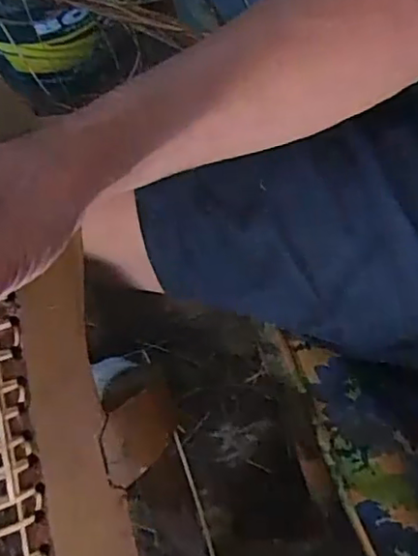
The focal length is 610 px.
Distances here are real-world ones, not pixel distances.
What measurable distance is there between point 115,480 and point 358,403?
20.4 cm

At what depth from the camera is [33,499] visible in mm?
314

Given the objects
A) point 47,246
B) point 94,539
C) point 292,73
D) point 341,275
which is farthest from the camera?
point 341,275

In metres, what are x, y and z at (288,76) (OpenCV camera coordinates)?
(0.040, -0.102, 0.301)

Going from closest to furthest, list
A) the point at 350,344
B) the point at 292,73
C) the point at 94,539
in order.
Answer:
the point at 292,73 < the point at 94,539 < the point at 350,344

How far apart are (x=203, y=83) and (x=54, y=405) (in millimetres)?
185

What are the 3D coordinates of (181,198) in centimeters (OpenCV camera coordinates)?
(-1.8, -5.1, 38.1)

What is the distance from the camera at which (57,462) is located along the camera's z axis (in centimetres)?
32.4

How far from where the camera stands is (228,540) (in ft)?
2.636

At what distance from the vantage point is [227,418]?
83.6 cm

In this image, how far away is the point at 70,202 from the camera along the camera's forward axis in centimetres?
25.7

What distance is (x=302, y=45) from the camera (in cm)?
29.8

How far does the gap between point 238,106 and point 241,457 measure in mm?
627

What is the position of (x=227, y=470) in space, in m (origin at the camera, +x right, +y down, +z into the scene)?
(0.024, 0.252, 0.828)

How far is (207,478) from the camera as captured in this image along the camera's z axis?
2.698 ft

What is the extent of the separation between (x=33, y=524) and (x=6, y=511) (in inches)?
0.65

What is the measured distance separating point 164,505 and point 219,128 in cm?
59.9

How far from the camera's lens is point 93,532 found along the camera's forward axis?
0.334m

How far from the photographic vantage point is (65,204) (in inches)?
10.06

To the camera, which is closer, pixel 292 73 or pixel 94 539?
pixel 292 73

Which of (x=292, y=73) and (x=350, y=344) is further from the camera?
(x=350, y=344)

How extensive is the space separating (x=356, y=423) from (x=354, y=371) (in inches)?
1.49

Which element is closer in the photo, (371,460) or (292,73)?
(292,73)
